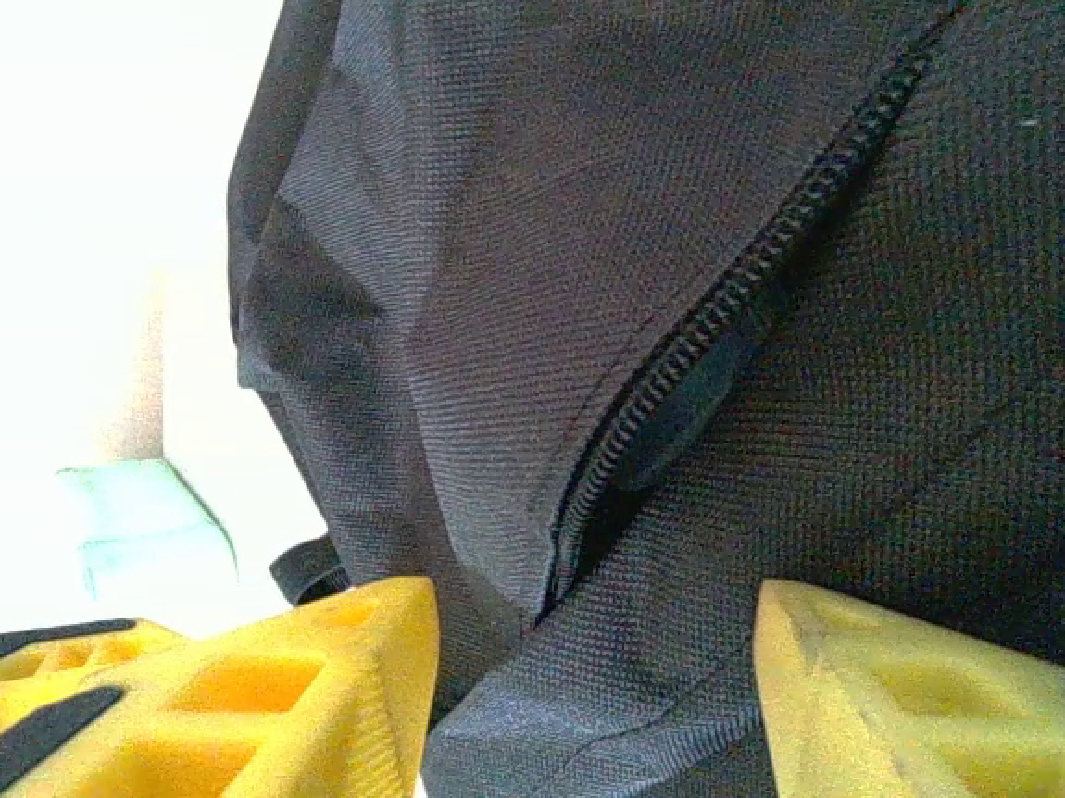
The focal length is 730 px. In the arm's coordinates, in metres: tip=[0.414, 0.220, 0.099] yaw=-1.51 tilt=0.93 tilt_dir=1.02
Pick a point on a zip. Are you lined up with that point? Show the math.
Zip: at (817, 197)
Going straight down, the gripper lands at: (616, 608)
Offset right in the image ≈ 0.028 m
Offset up in the image ≈ 0.050 m
Image right, in the arm's axes = (cos(yaw), sin(yaw)) = (cos(-1.51), sin(-1.51)) = (0.061, -0.998)
Image up, in the arm's axes = (-sin(yaw), cos(yaw)) = (0.998, 0.061)
Move = offset right × image right + offset up × image up = 0.028 × (0.061, -0.998) + 0.050 × (0.998, 0.061) = (0.052, -0.025) m
Goal = tip + move = (0.414, 0.220) + (0.052, -0.025) = (0.466, 0.195) m
Length of the move = √(0.052² + (-0.025)²) = 0.058 m
Lined up (within 0.02 m)? 0.058 ≥ 0.02, so no
